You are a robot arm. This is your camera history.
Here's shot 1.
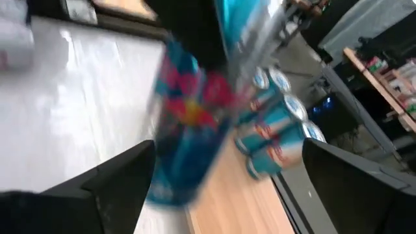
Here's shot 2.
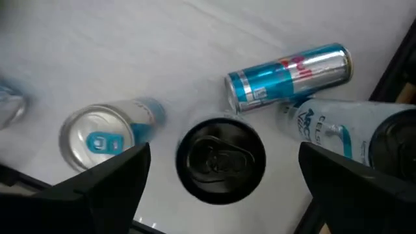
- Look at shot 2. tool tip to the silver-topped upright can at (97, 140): 4 inches
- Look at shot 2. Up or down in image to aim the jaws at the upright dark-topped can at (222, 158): down
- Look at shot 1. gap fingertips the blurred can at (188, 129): 1 inch
